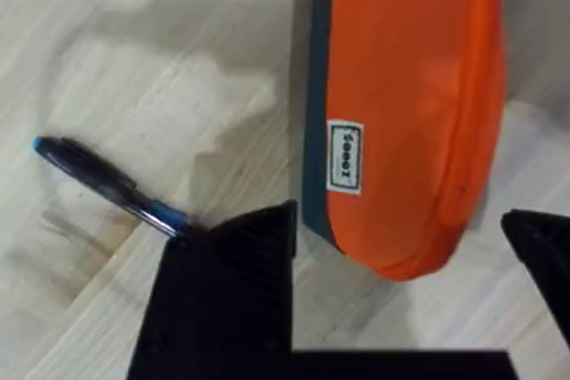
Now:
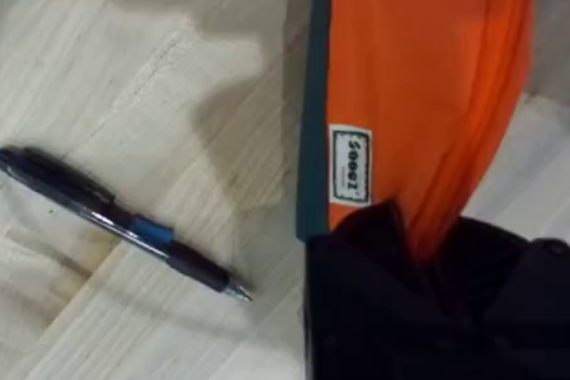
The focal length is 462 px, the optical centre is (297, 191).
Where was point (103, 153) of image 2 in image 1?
[128, 144]
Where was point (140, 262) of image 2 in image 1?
[155, 245]
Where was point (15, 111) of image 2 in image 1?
[56, 106]
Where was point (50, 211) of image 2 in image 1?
[80, 195]
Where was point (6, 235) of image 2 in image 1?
[42, 216]
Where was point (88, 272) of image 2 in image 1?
[110, 252]
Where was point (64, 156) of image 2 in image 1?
[95, 146]
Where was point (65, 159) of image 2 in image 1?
[96, 149]
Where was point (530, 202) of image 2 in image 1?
[512, 198]
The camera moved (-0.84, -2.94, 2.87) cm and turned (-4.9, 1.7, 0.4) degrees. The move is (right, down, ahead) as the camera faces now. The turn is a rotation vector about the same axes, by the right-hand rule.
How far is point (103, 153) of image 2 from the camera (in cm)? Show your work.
In image 1: (128, 144)
Lens distortion: small
Corrected for the turn = (128, 144) rotated by (4.9, -1.7, -0.4) degrees = (110, 104)
Disparity in y = 104 − 153 = -49 px
Pixels from centre = 104 − 191 = -87 px
Depth = (focal length × move down − pixels from centre × move ahead) / disparity = (462 × (-2.94) − (-87) × 2.87) / (-49) = (-1358.28 − (-249.69)) / (-49) = -1108.59 / (-49) = 22.6 cm
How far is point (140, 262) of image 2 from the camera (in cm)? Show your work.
In image 1: (155, 245)
Lens distortion: small
Corrected for the turn = (155, 245) rotated by (4.9, -1.7, -0.4) degrees = (141, 207)
Disparity in y = 207 − 262 = -55 px
Pixels from centre = 207 − 191 = 16 px
Depth = (focal length × move down − pixels from centre × move ahead) / disparity = (462 × (-2.94) − 16 × 2.87) / (-55) = (-1358.28 − 45.92) / (-55) = -1404.2 / (-55) = 25.5 cm
